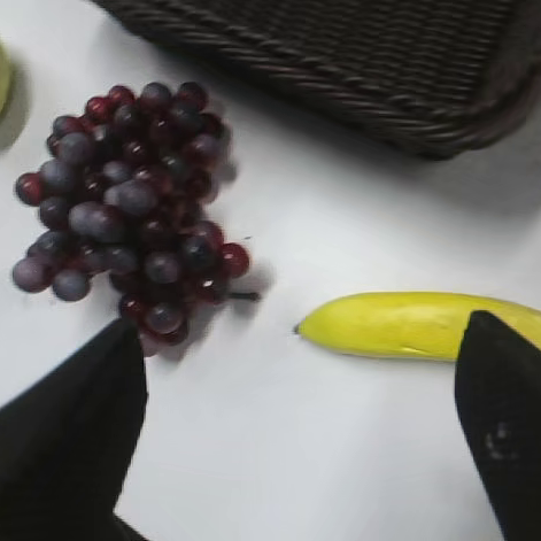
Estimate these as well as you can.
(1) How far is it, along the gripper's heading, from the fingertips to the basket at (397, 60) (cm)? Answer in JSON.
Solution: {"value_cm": 22.4}
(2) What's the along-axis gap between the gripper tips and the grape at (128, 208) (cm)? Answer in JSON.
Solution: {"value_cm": 15.0}
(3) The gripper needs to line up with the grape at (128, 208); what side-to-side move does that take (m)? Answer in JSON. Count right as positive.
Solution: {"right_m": -0.079}
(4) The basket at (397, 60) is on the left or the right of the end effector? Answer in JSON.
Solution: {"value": "right"}
